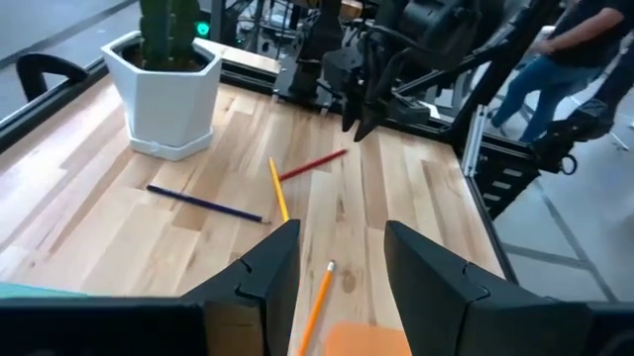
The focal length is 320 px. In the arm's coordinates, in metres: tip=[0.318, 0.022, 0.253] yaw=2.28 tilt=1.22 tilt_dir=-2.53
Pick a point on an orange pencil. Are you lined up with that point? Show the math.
Orange pencil: pixel (331, 263)
Spot straight below the gripper: below the picture
Offset right in the picture ~ 0.072 m
Offset up in the picture ~ 0.176 m
Picture right, in the arm's axes = (cos(yaw), sin(yaw)) = (cos(2.28), sin(2.28)) = (-0.651, 0.759)
Picture up, in the arm's axes = (-sin(yaw), cos(yaw)) = (-0.759, -0.651)
Move = offset right * picture right + offset up * picture up = 0.072 * (-0.651, 0.759) + 0.176 * (-0.759, -0.651) = (-0.180, -0.060) m
New position = tip + move = (0.318, 0.022) + (-0.180, -0.060) = (0.138, -0.038) m
Distance to move = sqrt((-0.180)**2 + (-0.060)**2) = 0.190 m
Lined up (within 0.02 m)? 0.190 >= 0.02, so no
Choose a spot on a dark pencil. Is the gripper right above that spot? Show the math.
Dark pencil: pixel (196, 202)
Spot straight below the gripper: below the picture
Offset right in the picture ~ -0.117 m
Offset up in the picture ~ 0.241 m
Picture right, in the arm's axes = (cos(yaw), sin(yaw)) = (cos(2.28), sin(2.28)) = (-0.651, 0.759)
Picture up, in the arm's axes = (-sin(yaw), cos(yaw)) = (-0.759, -0.651)
Move = offset right * picture right + offset up * picture up = -0.117 * (-0.651, 0.759) + 0.241 * (-0.759, -0.651) = (-0.107, -0.246) m
New position = tip + move = (0.318, 0.022) + (-0.107, -0.246) = (0.211, -0.224) m
Distance to move = sqrt((-0.107)**2 + (-0.246)**2) = 0.268 m
Lined up (within 0.02 m)? 0.268 >= 0.02, so no
